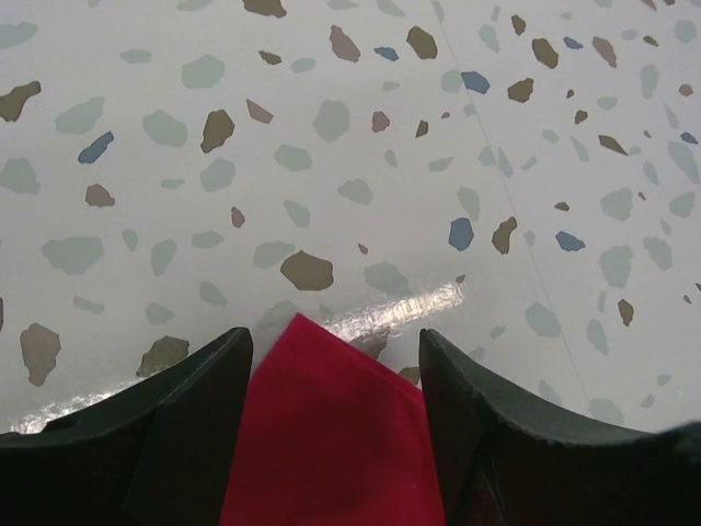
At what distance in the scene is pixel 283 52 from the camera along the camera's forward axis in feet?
0.629

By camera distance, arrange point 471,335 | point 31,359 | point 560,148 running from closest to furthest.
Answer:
point 31,359
point 471,335
point 560,148

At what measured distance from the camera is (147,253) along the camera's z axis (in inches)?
6.30

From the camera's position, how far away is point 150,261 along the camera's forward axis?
0.524 ft

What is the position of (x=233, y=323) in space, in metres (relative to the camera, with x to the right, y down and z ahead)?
(-0.047, 0.022, 0.161)

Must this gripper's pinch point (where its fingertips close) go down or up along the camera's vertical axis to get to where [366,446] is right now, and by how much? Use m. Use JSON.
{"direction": "down", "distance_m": 0.044}

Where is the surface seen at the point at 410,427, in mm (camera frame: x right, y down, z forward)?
(20, 63, 165)

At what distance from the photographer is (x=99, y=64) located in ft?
0.564

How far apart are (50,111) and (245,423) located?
0.141 m

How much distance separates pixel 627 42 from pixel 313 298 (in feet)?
0.771

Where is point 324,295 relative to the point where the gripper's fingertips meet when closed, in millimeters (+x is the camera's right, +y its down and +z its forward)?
(-5, -13, 23)

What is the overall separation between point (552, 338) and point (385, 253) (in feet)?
0.279

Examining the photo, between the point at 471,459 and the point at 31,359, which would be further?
the point at 31,359

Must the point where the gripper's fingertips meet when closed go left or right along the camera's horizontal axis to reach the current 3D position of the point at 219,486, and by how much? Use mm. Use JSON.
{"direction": "left", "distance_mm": 28}

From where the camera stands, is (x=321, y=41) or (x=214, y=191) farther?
(x=321, y=41)

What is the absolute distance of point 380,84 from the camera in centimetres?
19.9

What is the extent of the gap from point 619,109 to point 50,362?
0.288 metres

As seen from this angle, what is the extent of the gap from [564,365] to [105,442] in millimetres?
182

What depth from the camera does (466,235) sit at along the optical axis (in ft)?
0.629

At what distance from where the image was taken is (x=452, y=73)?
0.689 ft

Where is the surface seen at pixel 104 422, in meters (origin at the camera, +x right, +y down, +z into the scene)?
(-0.042, 0.026, 0.070)

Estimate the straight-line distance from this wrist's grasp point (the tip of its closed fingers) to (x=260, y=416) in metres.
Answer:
0.041

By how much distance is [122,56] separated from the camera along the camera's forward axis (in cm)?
17.5

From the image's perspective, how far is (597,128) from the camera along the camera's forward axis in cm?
22.3

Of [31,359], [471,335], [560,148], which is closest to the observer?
[31,359]

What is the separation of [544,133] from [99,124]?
0.666ft
